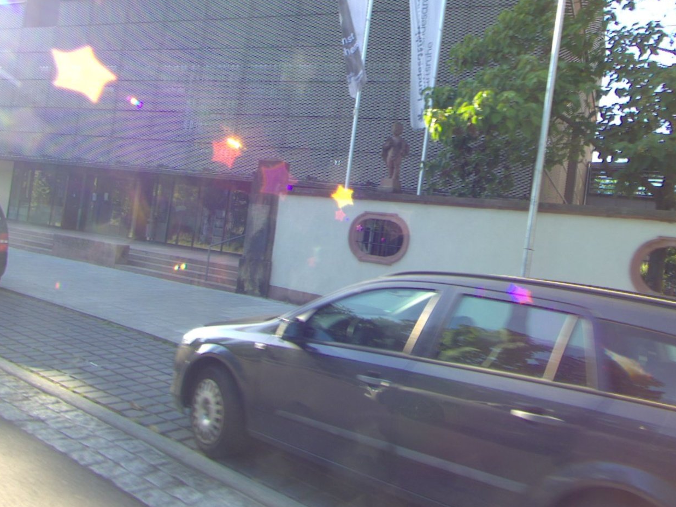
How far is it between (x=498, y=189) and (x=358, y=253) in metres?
3.83

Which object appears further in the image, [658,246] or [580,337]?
[658,246]

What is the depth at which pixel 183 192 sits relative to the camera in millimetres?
24998

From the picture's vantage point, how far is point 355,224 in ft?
36.4

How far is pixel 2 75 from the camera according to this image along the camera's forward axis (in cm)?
2601

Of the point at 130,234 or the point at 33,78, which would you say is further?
the point at 33,78

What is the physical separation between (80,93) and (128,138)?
11.0 ft

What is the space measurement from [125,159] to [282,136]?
722 cm

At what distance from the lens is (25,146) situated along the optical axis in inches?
981

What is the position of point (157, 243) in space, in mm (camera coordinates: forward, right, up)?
(22125, -6925, 357)

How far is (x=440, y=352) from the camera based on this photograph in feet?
9.65

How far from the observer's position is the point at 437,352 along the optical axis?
297cm

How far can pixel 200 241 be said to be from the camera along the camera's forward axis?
21624 mm

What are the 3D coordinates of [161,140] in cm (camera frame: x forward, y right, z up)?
(2135, -654, 409)

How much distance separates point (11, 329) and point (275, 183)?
6086mm

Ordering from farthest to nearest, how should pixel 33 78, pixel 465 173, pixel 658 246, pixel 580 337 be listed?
pixel 33 78, pixel 465 173, pixel 658 246, pixel 580 337

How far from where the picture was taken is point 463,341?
3.18 metres

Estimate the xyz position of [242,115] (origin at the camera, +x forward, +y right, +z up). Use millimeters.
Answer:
(19470, -3264, 4664)

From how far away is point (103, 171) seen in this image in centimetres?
2492

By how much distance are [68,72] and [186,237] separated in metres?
8.42

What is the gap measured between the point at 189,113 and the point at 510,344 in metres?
19.1

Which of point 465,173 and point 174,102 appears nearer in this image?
point 465,173

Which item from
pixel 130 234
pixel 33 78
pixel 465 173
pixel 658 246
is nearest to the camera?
pixel 658 246
